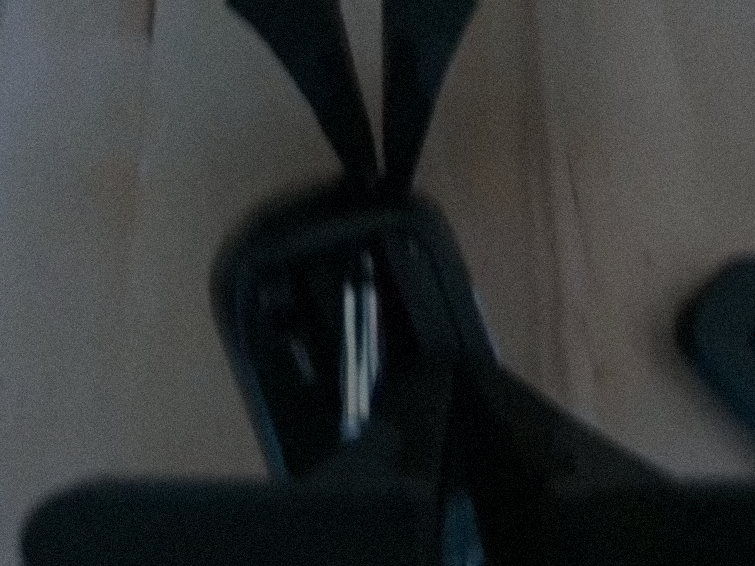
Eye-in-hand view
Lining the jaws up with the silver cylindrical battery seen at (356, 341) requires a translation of 2.2 cm left and 0.3 cm up.
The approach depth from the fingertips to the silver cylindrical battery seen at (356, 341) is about 0.7 cm.
